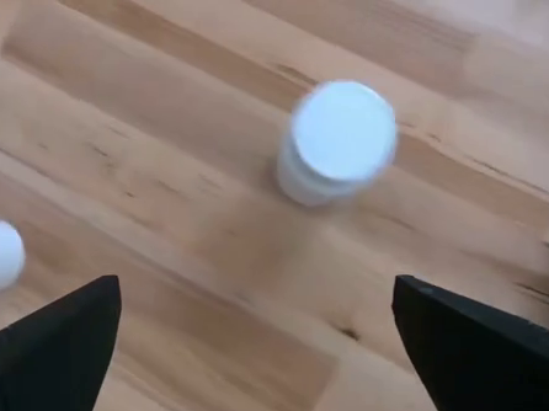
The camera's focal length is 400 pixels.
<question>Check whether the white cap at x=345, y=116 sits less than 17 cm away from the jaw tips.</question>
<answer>Yes.</answer>
